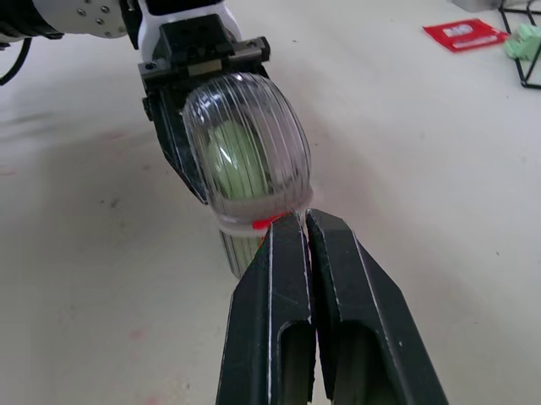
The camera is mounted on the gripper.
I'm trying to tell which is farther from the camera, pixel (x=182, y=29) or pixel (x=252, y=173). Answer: pixel (x=182, y=29)
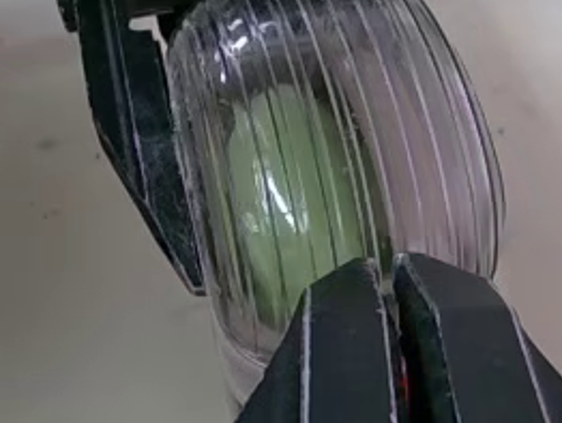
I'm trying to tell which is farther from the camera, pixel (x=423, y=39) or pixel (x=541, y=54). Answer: pixel (x=541, y=54)
